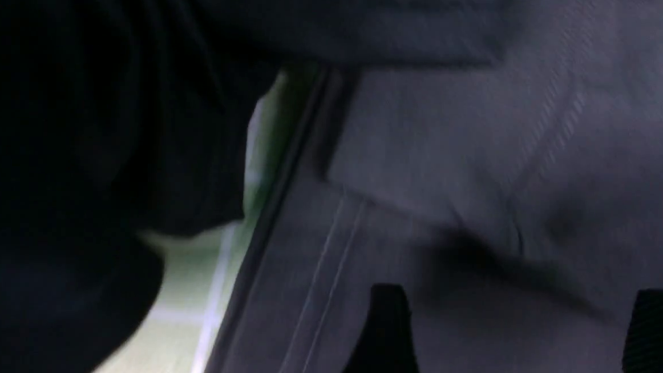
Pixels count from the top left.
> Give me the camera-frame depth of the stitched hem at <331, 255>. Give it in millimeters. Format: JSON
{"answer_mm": 144}
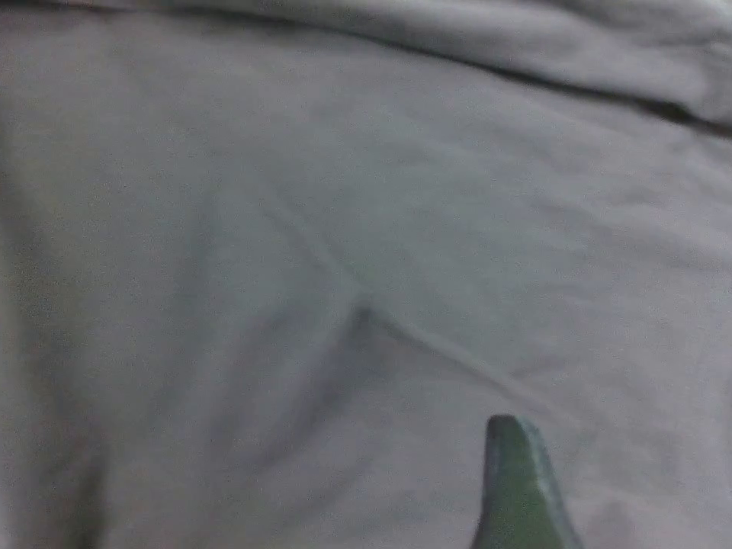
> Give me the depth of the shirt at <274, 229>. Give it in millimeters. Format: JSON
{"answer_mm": 279}
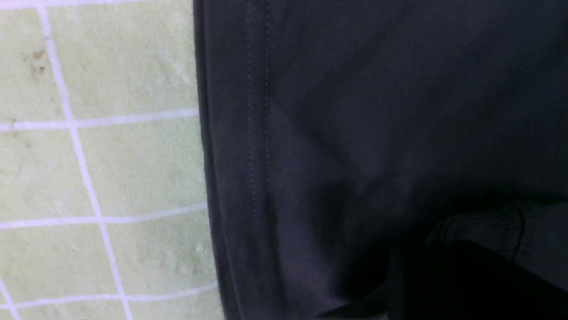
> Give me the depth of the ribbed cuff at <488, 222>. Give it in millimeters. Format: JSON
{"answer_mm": 154}
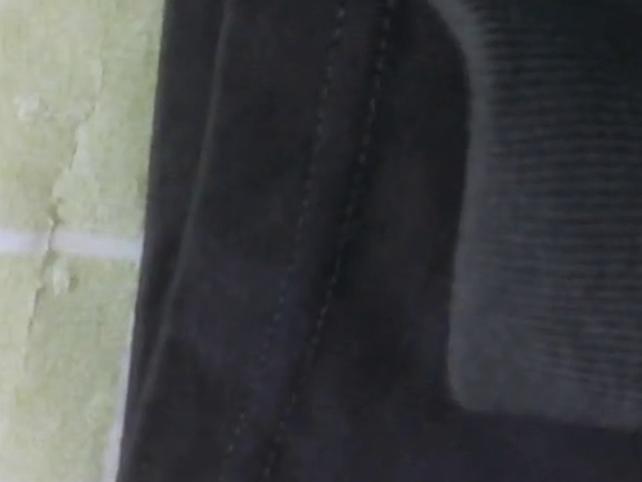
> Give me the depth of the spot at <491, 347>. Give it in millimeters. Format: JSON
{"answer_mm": 107}
